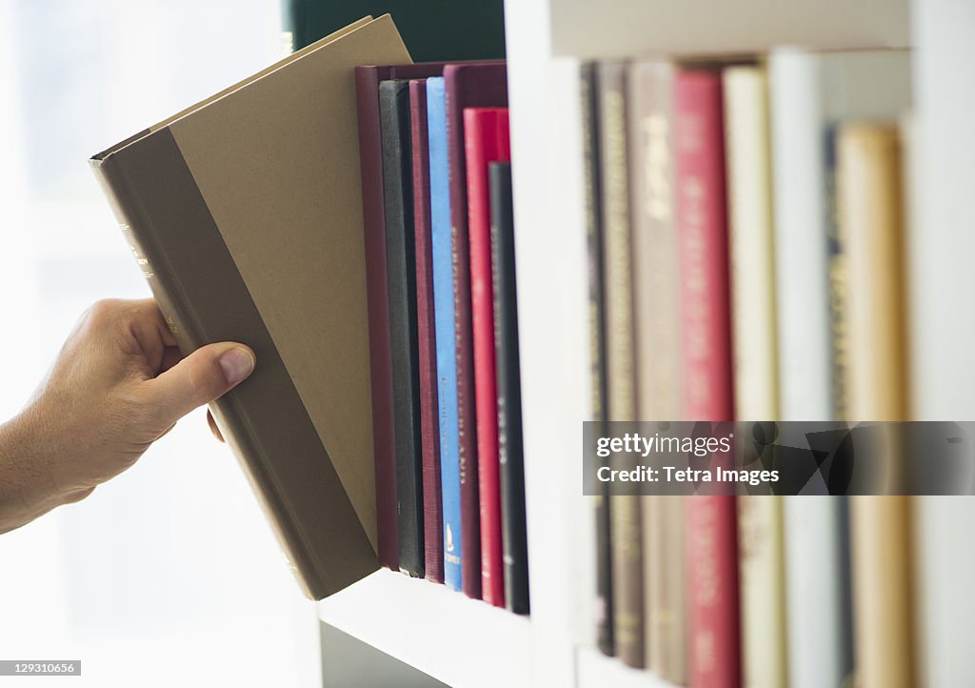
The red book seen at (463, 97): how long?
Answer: Estimated 23.3 cm.
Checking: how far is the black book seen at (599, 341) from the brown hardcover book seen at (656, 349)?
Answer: That's roughly 2.6 cm.
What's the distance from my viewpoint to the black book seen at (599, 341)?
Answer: The depth is 49.4 cm.
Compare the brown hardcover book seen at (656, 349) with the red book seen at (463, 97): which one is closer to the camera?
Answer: The brown hardcover book is closer to the camera.
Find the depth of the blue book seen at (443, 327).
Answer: It's roughly 58.9 cm from the lens.
